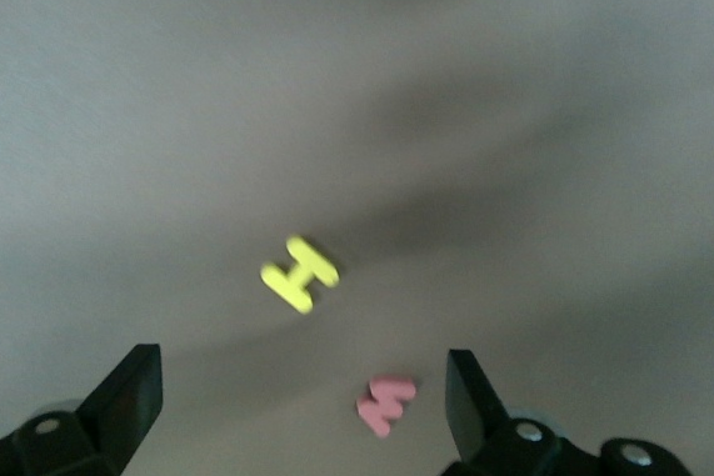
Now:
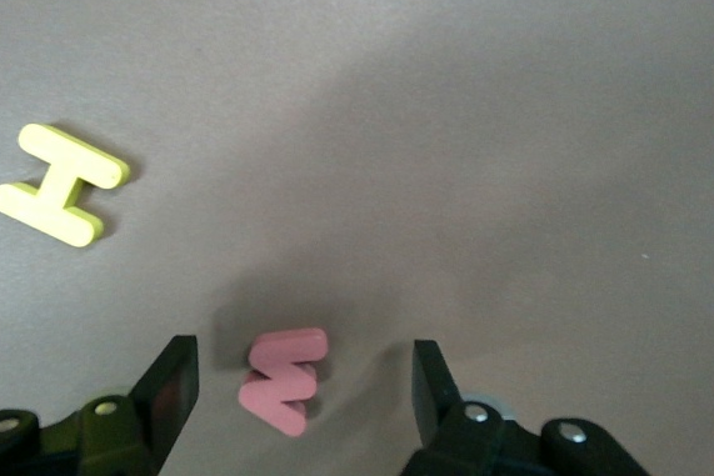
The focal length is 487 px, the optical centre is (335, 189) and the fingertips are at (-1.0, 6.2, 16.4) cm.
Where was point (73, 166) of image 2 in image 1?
[311, 267]
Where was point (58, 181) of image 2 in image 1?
[301, 274]
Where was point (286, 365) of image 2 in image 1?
[390, 397]
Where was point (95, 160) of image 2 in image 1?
[327, 268]
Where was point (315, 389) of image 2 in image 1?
[401, 413]
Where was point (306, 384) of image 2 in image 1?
[398, 409]
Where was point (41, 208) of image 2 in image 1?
[290, 287]
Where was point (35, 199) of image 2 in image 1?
[287, 281]
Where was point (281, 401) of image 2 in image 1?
[381, 416]
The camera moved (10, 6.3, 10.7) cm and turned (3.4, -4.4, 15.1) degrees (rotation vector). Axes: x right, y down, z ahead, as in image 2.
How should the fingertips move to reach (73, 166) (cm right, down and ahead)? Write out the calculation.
Same point in image 1: (311, 267)
Lens distortion: small
Corrected for the turn = (311, 267) rotated by (-3.4, 4.4, -15.1) degrees = (373, 295)
Shift in x = 373 - 73 = 300 px
Pixels from centre = 373 - 335 = 38 px
Depth = (focal length · move right - pixels from centre · move ahead) / shift = (487 · 10 - 38 · 10.7) / 300 = (4870 - 406.6) / 300 = 4463.4 / 300 = 14.9 cm
Right of the camera = (x - centre x) · depth / focal length = (73 - 335) · 14.9 / 487 = -8.0 cm
Down from the camera = (y - centre y) · depth / focal length = (166 - 189) · 14.9 / 487 = -0.7 cm
From the fingertips = (right, down, depth) - fingertips = (-8.0, -0.7, 14.9) - (-1.0, 6.2, 16.4) = (-7.0, -6.9, -1.5) cm
Between the fingers? no
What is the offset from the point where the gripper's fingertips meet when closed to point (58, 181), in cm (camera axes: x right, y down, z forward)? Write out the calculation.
Same point in image 1: (301, 274)
Lens distortion: small
Corrected for the turn = (301, 274) rotated by (-3.4, 4.4, -15.1) degrees = (365, 305)
Shift in x = 365 - 58 = 307 px
Pixels from centre = 365 - 335 = 30 px
Depth = (focal length · move right - pixels from centre · move ahead) / shift = (487 · 10 - 30 · 10.7) / 307 = (4870 - 321) / 307 = 4549 / 307 = 14.8 cm
Right of the camera = (x - centre x) · depth / focal length = (58 - 335) · 14.8 / 487 = -8.4 cm
Down from the camera = (y - centre y) · depth / focal length = (181 - 189) · 14.8 / 487 = -0.2 cm
From the fingertips = (right, down, depth) - fingertips = (-8.4, -0.2, 14.8) - (-1.0, 6.2, 16.4) = (-7.4, -6.4, -1.6) cm
Between the fingers? no
